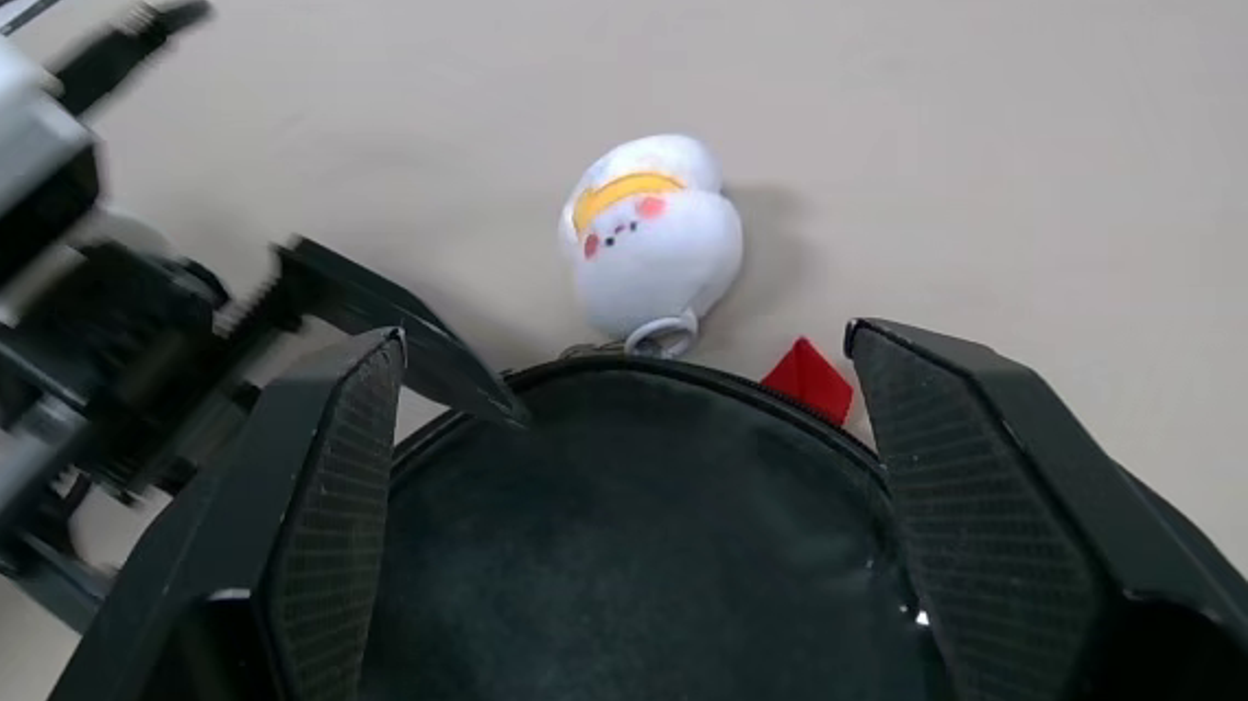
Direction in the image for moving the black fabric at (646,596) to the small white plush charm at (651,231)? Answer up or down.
Up.

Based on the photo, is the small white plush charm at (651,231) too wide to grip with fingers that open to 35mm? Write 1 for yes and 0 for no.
1

